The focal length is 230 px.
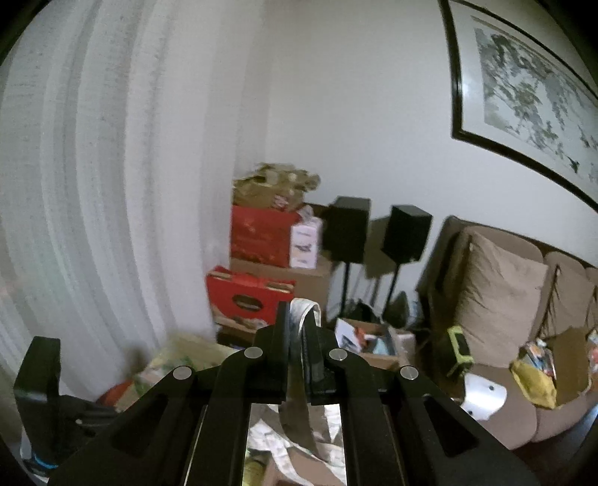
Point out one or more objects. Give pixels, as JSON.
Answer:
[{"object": "brown sofa", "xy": [501, 299]}]

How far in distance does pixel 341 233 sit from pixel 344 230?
0.019m

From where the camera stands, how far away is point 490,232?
0.739 meters

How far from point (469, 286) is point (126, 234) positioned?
112.8 cm

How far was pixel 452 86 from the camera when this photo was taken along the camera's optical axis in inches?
26.74

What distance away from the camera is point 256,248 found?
823 millimetres

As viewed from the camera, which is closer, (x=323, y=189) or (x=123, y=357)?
(x=123, y=357)

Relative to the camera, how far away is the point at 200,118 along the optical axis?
569 mm

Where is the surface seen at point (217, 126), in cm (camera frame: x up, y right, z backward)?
(40.5, -25.6, -67.1)

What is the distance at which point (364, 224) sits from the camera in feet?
2.531

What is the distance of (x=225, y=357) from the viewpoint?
21.18 inches

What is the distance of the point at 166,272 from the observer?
0.571m

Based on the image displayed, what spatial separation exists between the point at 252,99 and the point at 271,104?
16.8cm

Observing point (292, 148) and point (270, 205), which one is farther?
point (292, 148)

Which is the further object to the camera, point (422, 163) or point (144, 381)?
point (422, 163)

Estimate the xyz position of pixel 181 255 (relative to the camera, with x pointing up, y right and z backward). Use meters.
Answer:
(-0.025, -0.334, -0.635)

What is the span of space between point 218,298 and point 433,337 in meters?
0.795

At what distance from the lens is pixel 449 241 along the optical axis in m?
0.880
